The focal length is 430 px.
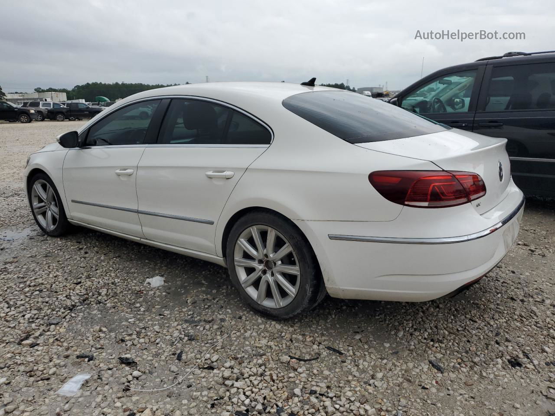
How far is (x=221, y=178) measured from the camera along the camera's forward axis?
292 cm

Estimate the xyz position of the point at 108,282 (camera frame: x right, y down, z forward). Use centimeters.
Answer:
(-139, 62, 356)

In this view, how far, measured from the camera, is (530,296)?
10.5ft

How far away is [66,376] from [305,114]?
2.08 metres

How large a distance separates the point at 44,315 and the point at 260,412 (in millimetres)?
1823

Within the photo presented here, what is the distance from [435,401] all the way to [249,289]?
4.39 feet

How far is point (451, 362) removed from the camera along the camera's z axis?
248 centimetres

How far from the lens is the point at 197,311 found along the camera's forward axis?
308 centimetres

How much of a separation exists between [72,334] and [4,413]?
70 centimetres

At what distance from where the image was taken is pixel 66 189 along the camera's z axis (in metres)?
4.25

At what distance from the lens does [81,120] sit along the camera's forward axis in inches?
1367

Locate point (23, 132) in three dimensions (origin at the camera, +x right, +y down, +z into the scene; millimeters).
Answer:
(-12166, -3605, 20766)

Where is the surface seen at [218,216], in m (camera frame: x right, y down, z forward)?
(-0.40, 0.06, 2.98)

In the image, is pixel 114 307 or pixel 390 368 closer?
pixel 390 368

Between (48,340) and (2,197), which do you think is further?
(2,197)

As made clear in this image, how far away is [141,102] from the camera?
3738 millimetres

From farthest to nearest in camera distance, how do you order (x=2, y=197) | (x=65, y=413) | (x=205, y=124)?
1. (x=2, y=197)
2. (x=205, y=124)
3. (x=65, y=413)

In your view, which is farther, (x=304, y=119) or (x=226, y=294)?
(x=226, y=294)

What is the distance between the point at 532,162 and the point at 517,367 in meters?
3.26

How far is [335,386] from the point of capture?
2.30 metres

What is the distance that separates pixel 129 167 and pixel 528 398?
10.2ft

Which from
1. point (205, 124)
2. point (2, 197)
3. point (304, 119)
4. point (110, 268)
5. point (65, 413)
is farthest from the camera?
point (2, 197)

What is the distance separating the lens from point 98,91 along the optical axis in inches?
2489
